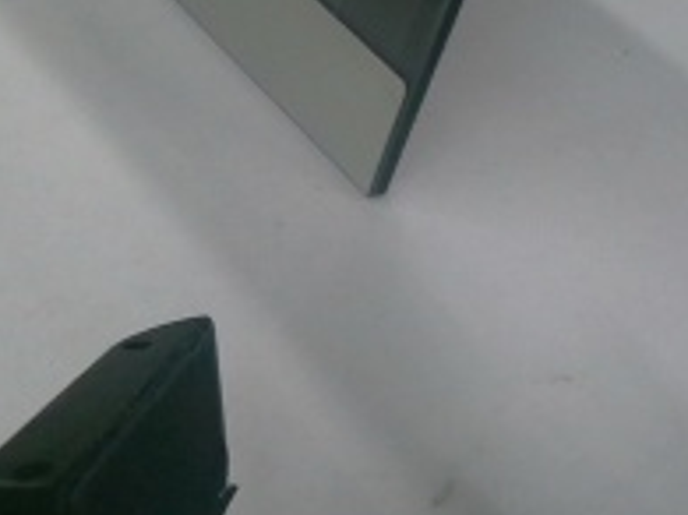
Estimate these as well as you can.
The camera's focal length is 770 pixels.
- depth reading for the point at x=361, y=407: 5 inches
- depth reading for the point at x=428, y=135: 7 inches
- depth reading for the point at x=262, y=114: 7 inches
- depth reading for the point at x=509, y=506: 5 inches
